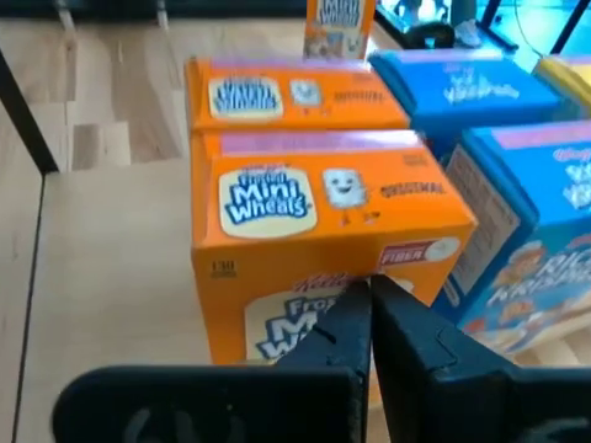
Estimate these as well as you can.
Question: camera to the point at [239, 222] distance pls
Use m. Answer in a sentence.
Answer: The point at [239, 222] appears at a camera distance of 0.095 m.

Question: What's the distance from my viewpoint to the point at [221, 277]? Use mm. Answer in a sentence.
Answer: The point at [221, 277] is at a depth of 98 mm.

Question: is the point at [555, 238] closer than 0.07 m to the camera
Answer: No.

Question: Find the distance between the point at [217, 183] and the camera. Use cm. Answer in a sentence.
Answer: Looking through the camera, the point at [217, 183] is about 10.3 cm away.

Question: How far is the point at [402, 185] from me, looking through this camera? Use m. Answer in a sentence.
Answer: In this image, the depth of the point at [402, 185] is roughly 0.105 m.

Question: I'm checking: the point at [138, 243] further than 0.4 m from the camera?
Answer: No.

